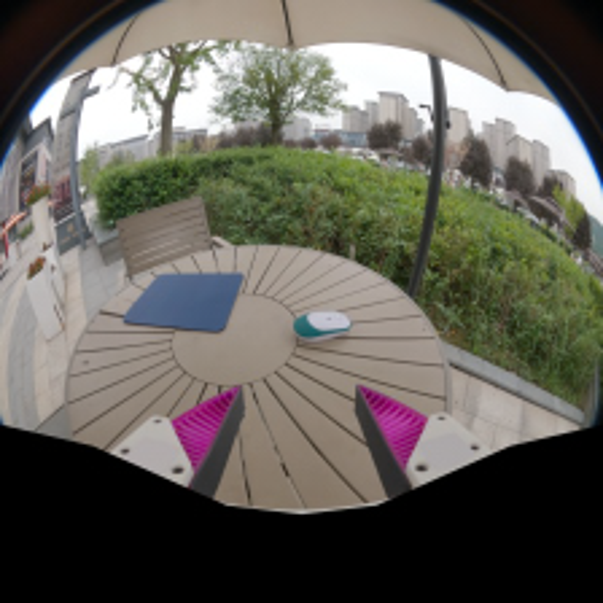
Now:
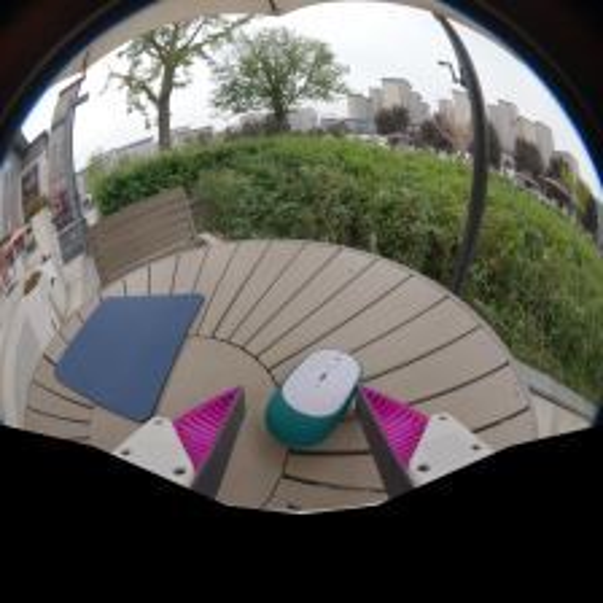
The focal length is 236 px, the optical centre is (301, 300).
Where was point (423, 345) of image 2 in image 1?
[366, 303]
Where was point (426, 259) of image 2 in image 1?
[397, 269]
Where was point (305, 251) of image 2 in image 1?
[301, 255]
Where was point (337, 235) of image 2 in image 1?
[322, 246]
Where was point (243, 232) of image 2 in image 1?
[238, 238]
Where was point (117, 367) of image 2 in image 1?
[190, 310]
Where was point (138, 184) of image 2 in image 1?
[141, 184]
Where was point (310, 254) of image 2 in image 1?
[305, 256]
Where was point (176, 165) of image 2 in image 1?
[177, 169]
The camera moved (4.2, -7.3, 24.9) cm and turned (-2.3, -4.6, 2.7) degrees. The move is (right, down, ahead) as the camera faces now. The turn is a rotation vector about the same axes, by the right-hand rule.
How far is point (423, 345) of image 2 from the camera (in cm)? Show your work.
In image 1: (366, 303)
Lens distortion: too large to triangulate
Depth by eye ≈ 23.8 cm
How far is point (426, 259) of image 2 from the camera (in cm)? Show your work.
In image 1: (397, 269)
Lens distortion: too large to triangulate
Depth by eye ≈ 129.2 cm
